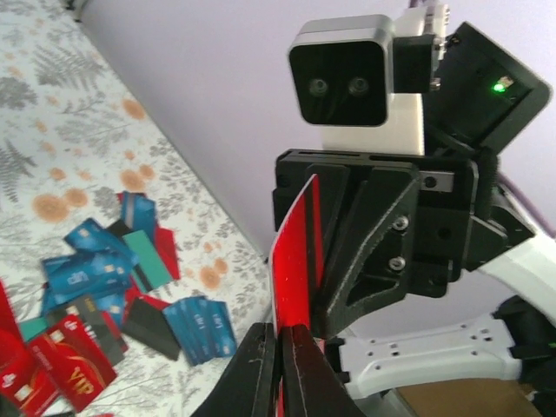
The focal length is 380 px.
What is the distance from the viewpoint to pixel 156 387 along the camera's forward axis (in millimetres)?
439

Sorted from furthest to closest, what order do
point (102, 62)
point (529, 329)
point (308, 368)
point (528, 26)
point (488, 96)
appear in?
point (102, 62), point (528, 26), point (529, 329), point (488, 96), point (308, 368)

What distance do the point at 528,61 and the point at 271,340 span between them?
64.0 centimetres

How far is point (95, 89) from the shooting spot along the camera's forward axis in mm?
632

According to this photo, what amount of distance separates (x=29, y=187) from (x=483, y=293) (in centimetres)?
75.8

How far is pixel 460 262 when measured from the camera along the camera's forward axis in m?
0.186

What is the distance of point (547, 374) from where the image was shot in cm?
38.8

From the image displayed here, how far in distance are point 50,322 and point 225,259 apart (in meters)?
0.312

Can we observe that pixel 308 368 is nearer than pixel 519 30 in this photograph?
Yes

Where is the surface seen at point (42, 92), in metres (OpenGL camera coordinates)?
(-0.346, 0.170, -0.540)

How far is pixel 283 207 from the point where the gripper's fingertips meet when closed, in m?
0.110

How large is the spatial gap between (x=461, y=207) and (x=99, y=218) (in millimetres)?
460

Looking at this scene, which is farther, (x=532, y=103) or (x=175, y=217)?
(x=175, y=217)

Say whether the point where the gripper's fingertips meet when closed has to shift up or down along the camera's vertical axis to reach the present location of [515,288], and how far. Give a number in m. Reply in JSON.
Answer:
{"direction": "down", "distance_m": 0.035}

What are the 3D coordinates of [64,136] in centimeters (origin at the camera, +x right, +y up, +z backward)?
(-30.5, 10.2, -52.9)

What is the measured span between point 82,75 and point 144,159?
176mm

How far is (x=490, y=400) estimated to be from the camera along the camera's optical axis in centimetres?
63.7

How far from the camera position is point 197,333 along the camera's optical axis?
520 mm

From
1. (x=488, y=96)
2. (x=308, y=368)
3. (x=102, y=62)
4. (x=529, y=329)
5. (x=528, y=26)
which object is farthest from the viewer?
(x=102, y=62)

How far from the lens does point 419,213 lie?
7.46 inches

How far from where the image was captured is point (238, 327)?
0.593m

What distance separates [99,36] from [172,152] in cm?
29.0

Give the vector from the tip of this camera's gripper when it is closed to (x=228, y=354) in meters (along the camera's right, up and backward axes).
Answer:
(-0.073, -0.175, -0.444)

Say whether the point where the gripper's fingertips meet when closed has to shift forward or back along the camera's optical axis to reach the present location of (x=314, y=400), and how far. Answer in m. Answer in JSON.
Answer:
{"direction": "back", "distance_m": 0.036}

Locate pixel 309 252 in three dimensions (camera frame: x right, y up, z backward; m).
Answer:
(0.010, -0.014, -0.121)

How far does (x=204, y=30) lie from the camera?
68.5 cm

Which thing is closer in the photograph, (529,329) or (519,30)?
(529,329)
